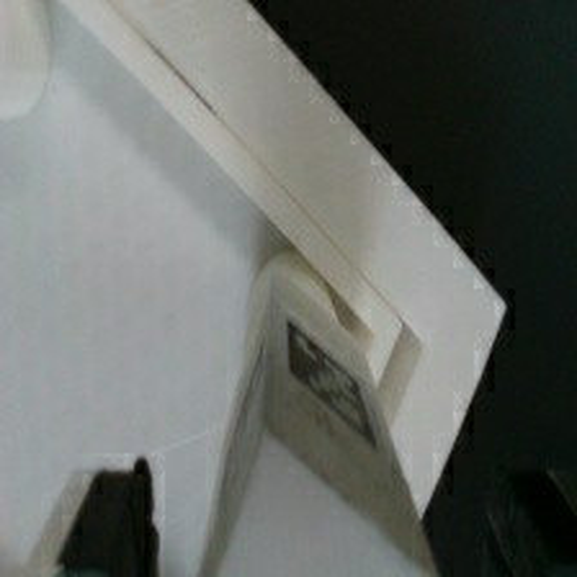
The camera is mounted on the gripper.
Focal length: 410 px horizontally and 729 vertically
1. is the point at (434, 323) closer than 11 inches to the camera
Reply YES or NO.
YES.
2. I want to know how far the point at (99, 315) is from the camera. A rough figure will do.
6 inches.
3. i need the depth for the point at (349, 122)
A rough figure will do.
5 inches.
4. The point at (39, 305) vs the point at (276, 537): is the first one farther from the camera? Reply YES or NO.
YES.
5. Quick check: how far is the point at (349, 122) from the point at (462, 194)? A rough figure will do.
2 inches.
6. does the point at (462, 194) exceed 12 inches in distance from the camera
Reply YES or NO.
NO.
